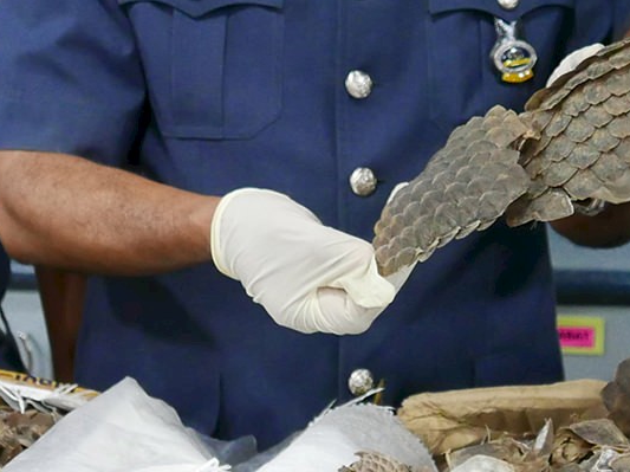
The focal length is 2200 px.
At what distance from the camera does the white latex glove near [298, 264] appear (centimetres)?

160.8cm

